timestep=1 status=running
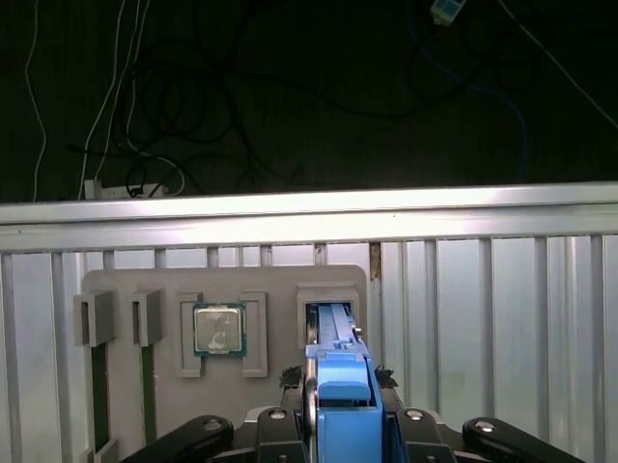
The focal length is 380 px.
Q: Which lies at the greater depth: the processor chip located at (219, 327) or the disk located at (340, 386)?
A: processor chip
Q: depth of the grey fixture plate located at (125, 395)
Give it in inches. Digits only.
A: 10.9
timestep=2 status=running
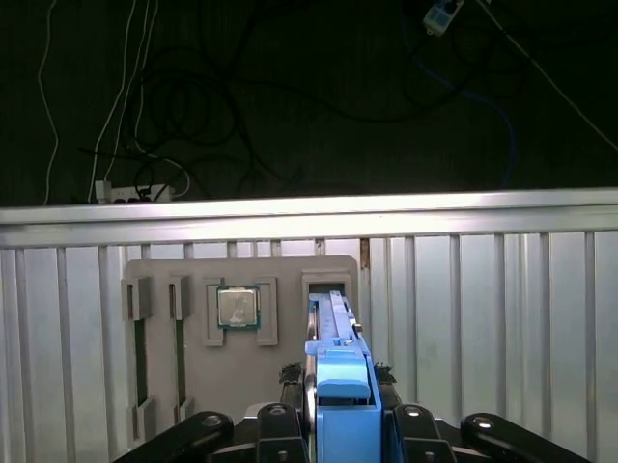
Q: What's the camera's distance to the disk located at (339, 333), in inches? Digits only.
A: 6.7
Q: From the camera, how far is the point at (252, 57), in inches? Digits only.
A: 45.4
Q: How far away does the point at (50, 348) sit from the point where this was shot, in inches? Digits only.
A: 13.8
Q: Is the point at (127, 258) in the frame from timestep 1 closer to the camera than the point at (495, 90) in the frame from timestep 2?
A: yes
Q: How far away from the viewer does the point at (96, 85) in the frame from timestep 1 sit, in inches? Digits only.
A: 44.3
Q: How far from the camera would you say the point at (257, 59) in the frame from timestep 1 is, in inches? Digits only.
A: 43.0
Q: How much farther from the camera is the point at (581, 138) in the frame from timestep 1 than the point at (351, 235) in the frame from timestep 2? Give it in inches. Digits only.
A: 28.9
